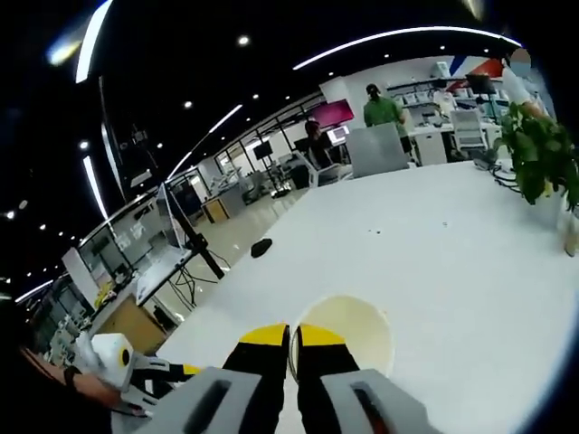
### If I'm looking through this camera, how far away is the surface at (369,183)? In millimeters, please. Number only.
872

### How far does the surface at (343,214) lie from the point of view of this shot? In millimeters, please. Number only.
691

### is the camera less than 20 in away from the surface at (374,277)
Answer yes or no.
yes

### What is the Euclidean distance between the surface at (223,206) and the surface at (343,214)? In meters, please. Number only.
4.455

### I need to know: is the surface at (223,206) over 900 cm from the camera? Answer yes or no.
no

